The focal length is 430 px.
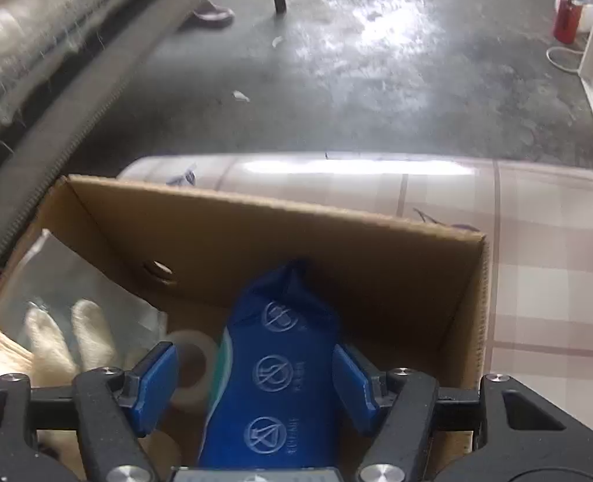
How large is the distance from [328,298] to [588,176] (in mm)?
246

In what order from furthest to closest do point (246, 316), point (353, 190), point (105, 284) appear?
point (353, 190), point (105, 284), point (246, 316)

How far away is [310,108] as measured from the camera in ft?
3.239

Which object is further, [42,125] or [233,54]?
[233,54]

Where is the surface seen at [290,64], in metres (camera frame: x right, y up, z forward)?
(-0.010, 0.467, 1.095)

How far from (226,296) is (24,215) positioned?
1.539 feet

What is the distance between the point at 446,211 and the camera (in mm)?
293

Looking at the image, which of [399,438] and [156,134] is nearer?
[399,438]

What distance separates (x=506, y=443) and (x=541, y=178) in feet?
0.943

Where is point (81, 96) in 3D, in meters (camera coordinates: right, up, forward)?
(-0.338, 0.234, 0.607)

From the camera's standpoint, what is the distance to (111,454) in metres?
0.060

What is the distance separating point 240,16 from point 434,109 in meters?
0.739

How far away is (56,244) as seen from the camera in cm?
20.1

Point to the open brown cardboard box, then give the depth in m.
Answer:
(300, 252), 0.190 m

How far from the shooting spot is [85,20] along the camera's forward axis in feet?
1.534

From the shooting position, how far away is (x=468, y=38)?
111.2cm

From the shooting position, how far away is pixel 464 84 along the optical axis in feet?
3.266

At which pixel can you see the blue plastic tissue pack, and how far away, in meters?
[282,375], 0.169 meters

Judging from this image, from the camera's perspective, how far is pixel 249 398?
0.166 metres
